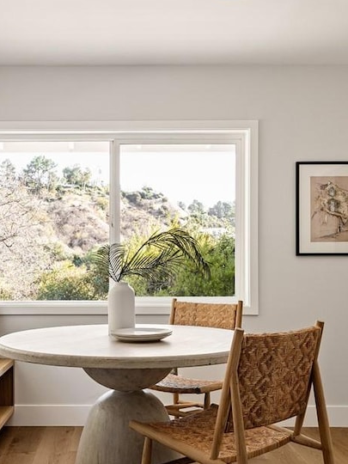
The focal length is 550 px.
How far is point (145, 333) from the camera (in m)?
2.33
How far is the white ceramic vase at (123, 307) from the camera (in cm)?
253.3
